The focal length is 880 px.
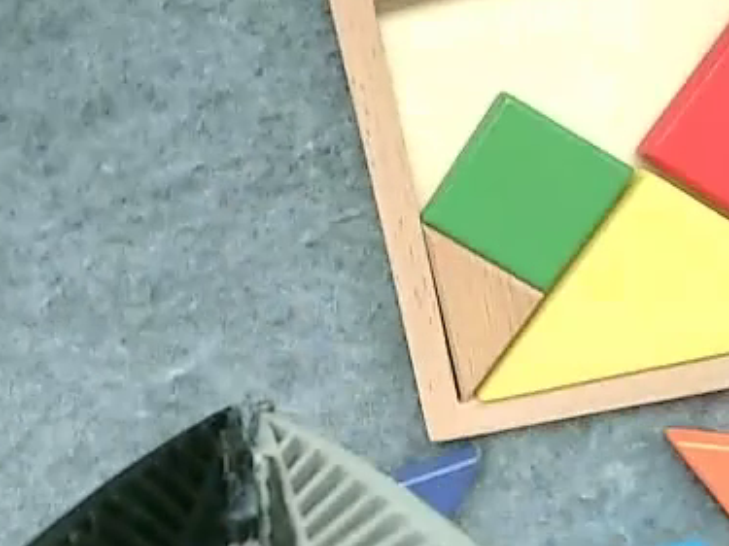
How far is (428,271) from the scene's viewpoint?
0.711 ft

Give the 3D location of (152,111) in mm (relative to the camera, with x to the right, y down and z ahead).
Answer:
(-52, -40, 213)

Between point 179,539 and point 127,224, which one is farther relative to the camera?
point 127,224

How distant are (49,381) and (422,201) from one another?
111 mm

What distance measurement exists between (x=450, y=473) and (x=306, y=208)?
79 millimetres

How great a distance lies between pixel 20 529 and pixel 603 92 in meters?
0.195

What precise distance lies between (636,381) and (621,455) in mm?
26

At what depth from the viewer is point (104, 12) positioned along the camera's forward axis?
20.5cm

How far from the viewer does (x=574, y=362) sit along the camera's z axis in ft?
0.732

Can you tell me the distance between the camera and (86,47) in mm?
207

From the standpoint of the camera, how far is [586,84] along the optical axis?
8.32 inches

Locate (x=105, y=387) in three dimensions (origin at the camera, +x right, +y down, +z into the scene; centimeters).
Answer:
(-7.0, 3.1, 23.2)

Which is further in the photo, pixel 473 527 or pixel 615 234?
pixel 473 527

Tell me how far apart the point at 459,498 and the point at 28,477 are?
0.393 ft

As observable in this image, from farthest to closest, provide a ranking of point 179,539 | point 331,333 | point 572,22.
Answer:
point 331,333 → point 572,22 → point 179,539

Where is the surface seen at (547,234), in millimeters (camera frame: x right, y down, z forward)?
(43, -9, 213)

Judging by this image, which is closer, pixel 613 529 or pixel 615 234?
pixel 615 234

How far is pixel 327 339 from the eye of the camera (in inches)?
9.06

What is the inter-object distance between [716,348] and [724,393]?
0.020 m

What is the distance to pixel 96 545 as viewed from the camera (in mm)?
96

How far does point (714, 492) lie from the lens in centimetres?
23.4

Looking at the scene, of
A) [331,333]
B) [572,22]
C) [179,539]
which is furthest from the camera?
[331,333]

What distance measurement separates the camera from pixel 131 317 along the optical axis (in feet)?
0.745
